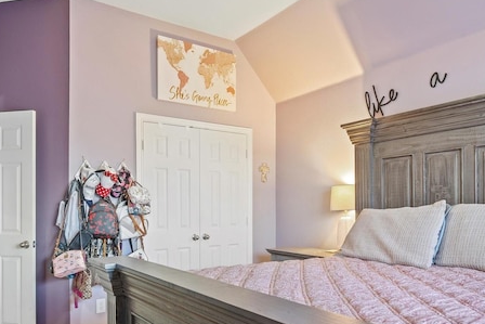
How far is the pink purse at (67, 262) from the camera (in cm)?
327.5
